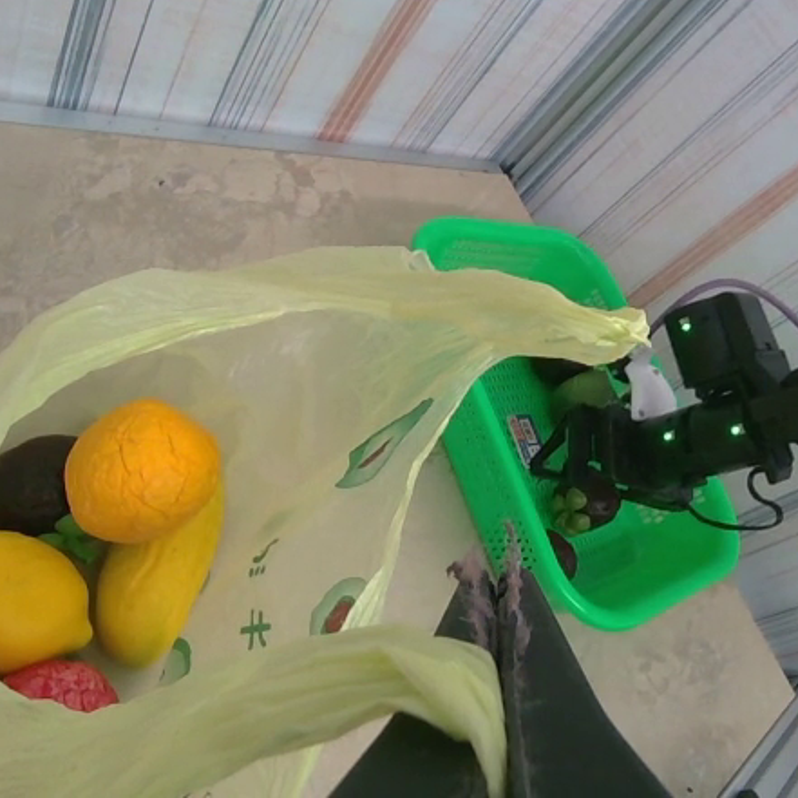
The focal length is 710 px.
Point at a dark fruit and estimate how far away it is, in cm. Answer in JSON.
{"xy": [24, 482], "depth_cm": 36.4}
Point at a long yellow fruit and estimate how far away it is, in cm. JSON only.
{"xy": [152, 579], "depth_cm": 37.4}
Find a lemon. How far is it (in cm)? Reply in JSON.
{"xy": [19, 598], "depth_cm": 32.9}
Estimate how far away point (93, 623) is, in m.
0.378
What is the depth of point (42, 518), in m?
0.363
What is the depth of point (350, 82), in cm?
71.6
